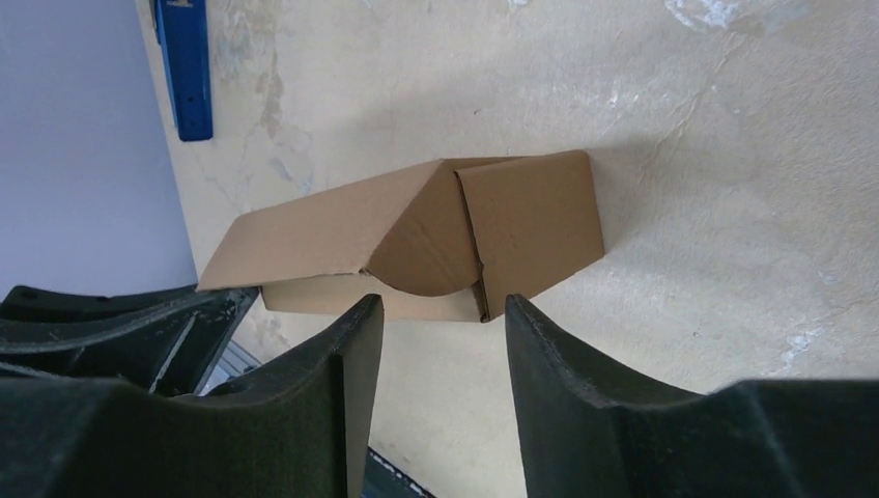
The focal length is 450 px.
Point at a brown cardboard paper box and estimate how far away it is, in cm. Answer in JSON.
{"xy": [450, 233], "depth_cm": 14.7}
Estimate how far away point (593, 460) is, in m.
0.06
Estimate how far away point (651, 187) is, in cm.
19.4
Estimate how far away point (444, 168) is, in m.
0.15
